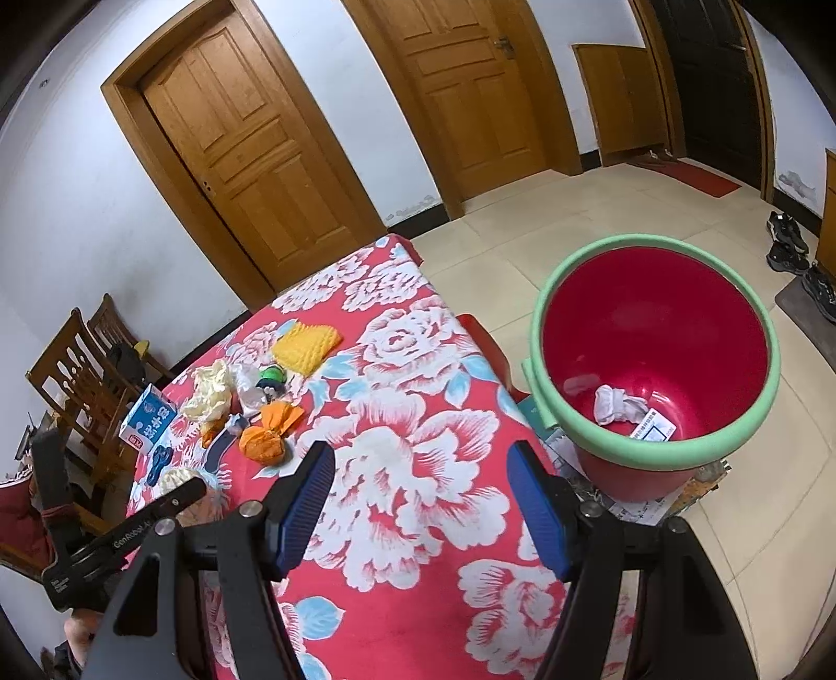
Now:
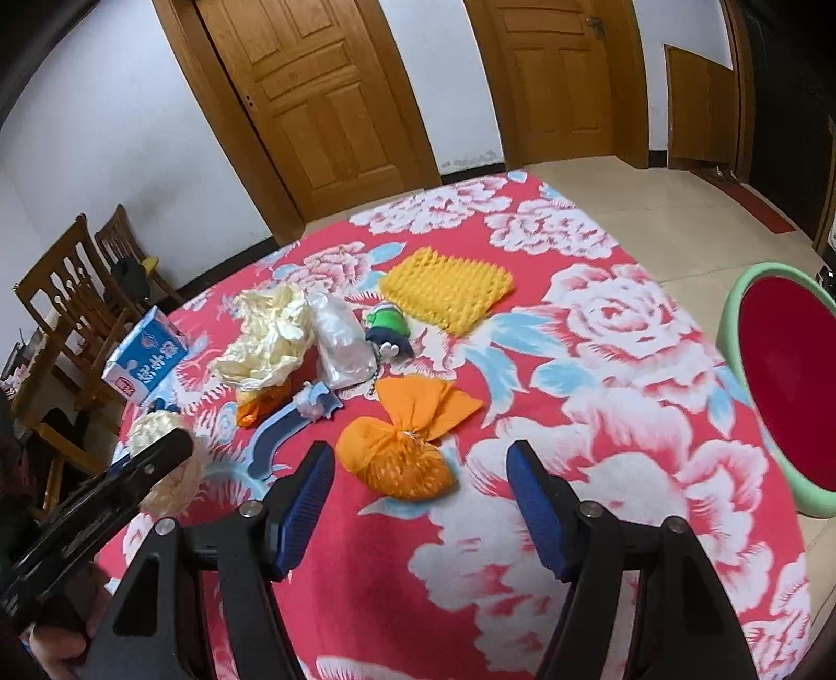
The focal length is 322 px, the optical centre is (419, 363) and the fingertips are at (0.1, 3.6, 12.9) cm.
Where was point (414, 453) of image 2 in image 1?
[267, 439]
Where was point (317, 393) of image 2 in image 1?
[235, 419]
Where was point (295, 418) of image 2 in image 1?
[228, 436]
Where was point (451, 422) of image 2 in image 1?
[289, 423]
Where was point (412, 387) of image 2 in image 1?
[272, 408]
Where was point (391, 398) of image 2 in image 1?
[264, 415]
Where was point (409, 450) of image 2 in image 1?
[265, 438]
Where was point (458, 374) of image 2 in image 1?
[302, 398]
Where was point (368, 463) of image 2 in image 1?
[245, 445]
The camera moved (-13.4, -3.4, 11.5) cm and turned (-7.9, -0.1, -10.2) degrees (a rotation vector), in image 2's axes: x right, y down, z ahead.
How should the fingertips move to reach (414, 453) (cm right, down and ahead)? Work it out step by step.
Same point in image 1: (267, 439)
Lens distortion: too large to triangulate
Depth ≈ 13.8 cm
Right of the camera = (x - centre x) * depth / focal length = (414 - 419) * 13.8 / 322 = -0.2 cm
Down from the camera = (y - centre y) * depth / focal length = (453 - 363) * 13.8 / 322 = 3.9 cm
From the fingertips = (right, down, depth) - fingertips = (-0.2, 3.9, 13.8) - (0.1, 3.6, 12.9) = (-0.3, 0.3, 0.9) cm
Between the fingers? maybe
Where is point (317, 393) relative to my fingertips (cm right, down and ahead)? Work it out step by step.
Same point in image 1: (235, 419)
Lens distortion: too large to triangulate
Depth ≈ 17.6 cm
Right of the camera ≈ -5.8 cm
Down from the camera ≈ 1.7 cm
From the fingertips = (right, down, depth) - fingertips = (-5.8, 1.7, 17.6) - (0.1, 3.6, 12.9) = (-5.9, -1.9, 4.7) cm
Between the fingers? no
